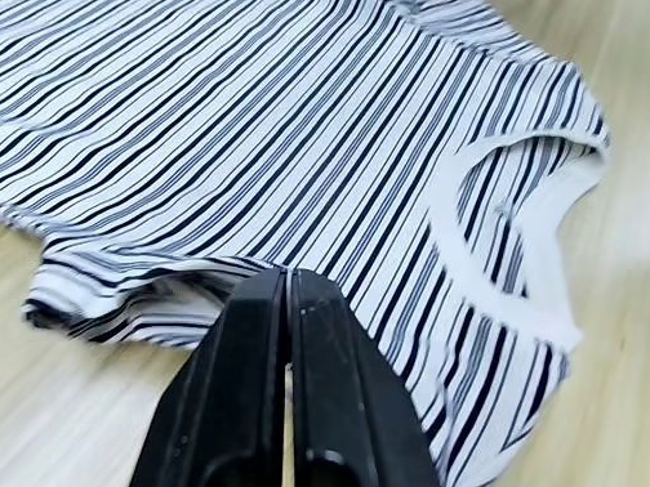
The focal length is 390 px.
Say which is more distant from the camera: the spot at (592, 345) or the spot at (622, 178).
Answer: spot at (622, 178)
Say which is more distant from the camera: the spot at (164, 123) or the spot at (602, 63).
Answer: spot at (602, 63)
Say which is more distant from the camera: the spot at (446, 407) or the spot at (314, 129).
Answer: spot at (314, 129)
